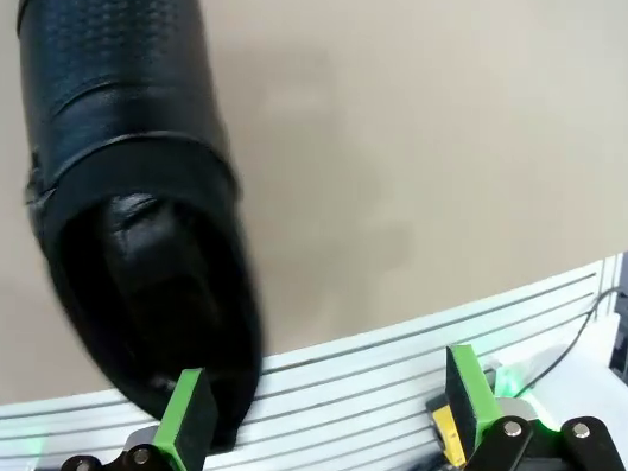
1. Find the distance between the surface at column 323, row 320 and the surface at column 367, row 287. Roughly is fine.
It comes to 3 centimeters.
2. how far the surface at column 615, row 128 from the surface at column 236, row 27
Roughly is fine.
Somewhere around 28 centimeters.
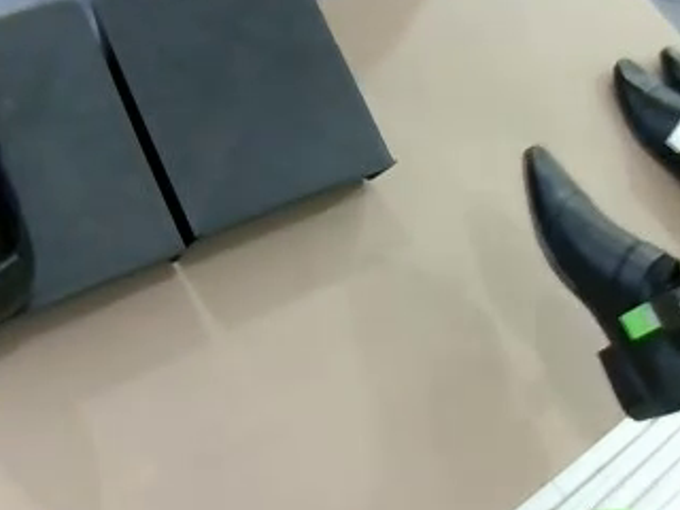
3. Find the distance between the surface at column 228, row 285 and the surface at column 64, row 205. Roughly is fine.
It comes to 17 centimeters.
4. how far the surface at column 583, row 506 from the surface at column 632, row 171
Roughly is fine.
Somewhere around 42 centimeters.
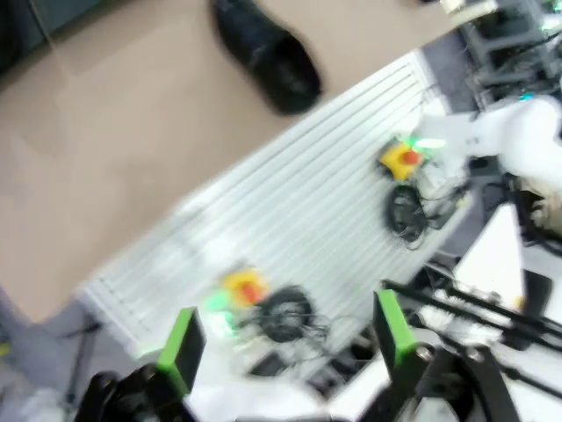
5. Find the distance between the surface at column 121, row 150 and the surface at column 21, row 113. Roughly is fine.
It comes to 19 centimeters.
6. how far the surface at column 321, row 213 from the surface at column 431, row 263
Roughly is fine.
Somewhere around 46 centimeters.
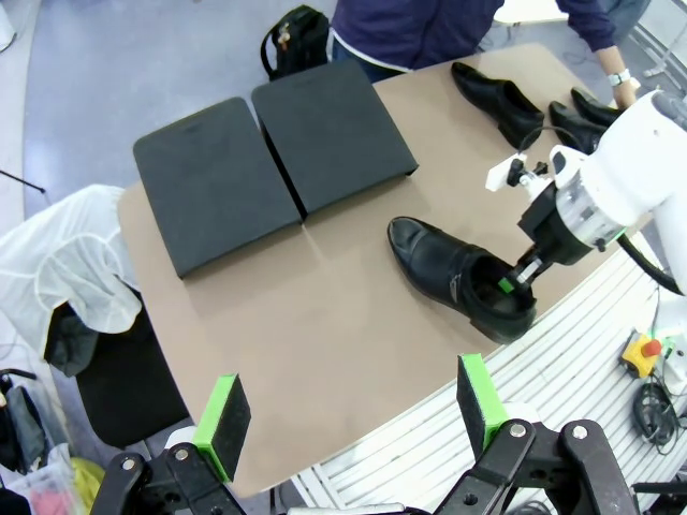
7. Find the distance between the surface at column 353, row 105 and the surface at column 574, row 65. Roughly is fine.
It comes to 273 centimeters.
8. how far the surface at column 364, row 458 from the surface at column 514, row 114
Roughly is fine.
Somewhere around 73 centimeters.
